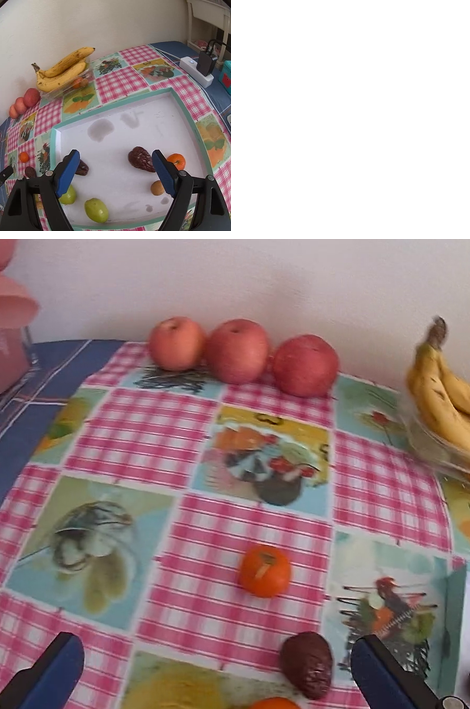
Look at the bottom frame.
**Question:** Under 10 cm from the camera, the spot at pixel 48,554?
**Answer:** Nope.

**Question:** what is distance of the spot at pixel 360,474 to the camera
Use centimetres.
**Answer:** Somewhere near 28.1 cm.

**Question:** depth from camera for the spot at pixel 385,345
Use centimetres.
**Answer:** The camera is 36.2 cm from the spot at pixel 385,345.

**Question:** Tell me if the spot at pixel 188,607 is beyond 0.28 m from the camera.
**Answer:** Nope.

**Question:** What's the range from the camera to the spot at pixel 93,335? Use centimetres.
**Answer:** About 43.2 cm from the camera.

